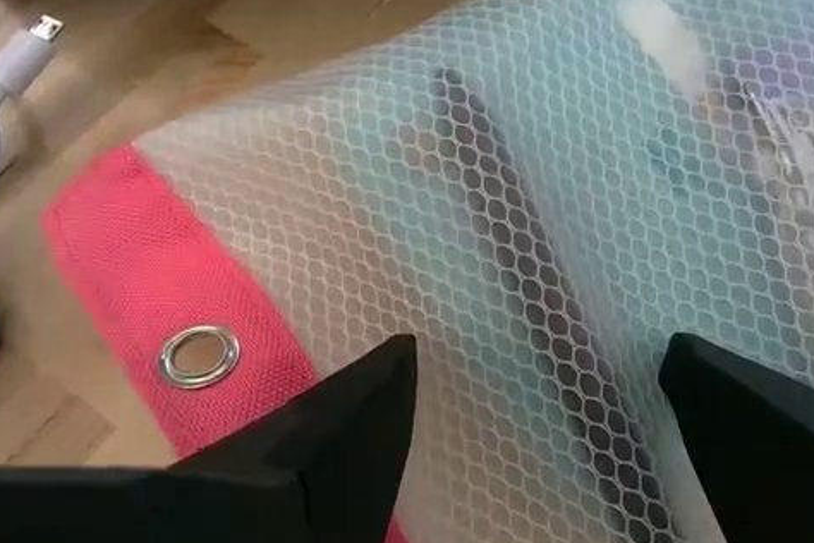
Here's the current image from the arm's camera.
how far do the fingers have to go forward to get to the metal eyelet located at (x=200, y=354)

It's 0.3 inches.

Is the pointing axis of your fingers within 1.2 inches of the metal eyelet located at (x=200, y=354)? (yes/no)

No.

